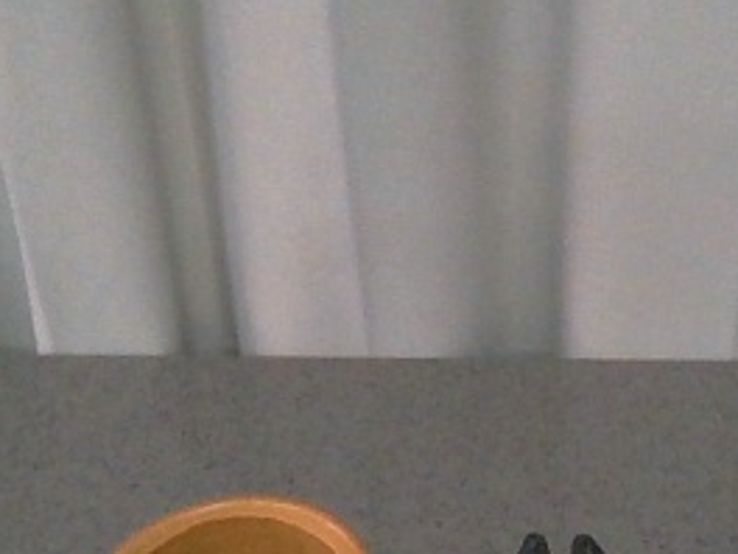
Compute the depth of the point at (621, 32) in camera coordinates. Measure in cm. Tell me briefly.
About 55.9 cm from the camera.
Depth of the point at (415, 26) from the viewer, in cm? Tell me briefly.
About 57.4 cm from the camera.
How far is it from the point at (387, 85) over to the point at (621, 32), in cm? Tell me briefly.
Around 12.3 cm.
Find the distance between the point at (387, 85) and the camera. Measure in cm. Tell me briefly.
Close to 58.7 cm.
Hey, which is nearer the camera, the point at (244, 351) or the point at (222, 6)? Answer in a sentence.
That's the point at (222, 6).
